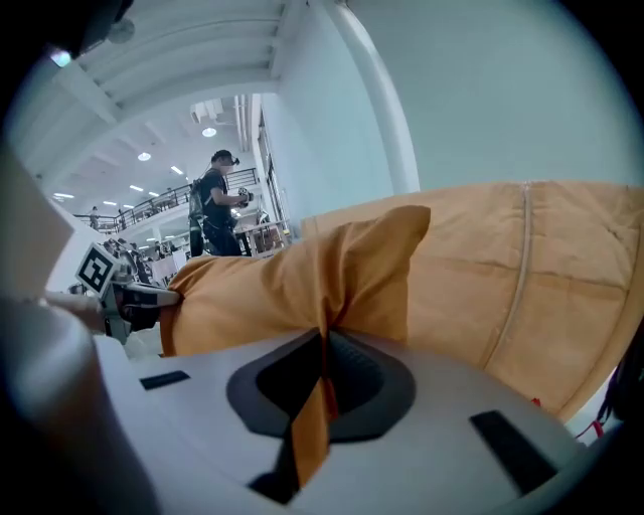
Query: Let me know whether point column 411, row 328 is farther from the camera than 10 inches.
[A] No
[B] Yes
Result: B
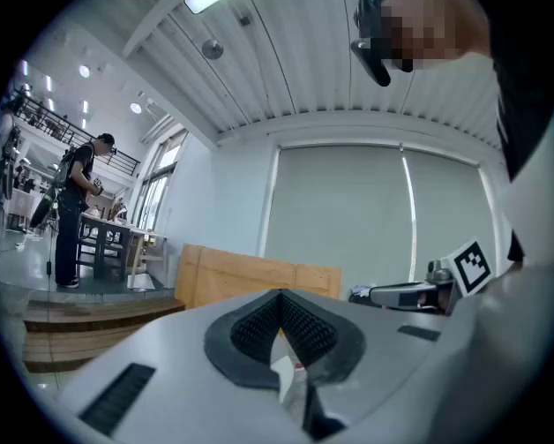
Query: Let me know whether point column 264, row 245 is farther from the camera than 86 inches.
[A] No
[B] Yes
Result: A
